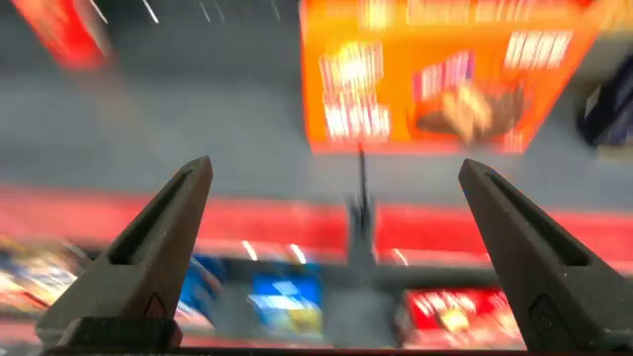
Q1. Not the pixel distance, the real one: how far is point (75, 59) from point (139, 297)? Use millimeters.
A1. 430 millimeters

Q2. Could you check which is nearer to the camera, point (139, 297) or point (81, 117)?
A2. point (139, 297)

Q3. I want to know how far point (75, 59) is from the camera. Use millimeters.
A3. 381 millimeters

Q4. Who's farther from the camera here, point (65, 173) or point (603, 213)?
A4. point (65, 173)

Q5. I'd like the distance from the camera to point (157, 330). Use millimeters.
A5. 61 millimeters

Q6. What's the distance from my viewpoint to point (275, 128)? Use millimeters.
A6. 296 millimeters

